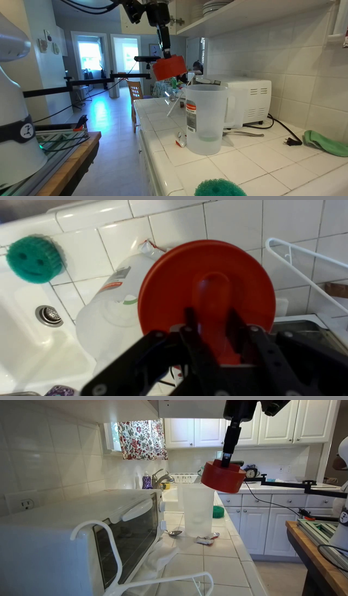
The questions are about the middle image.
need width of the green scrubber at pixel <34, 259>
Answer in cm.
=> 10.2 cm
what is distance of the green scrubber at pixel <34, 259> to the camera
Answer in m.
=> 0.422 m
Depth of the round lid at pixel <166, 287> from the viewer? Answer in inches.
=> 6.2 in
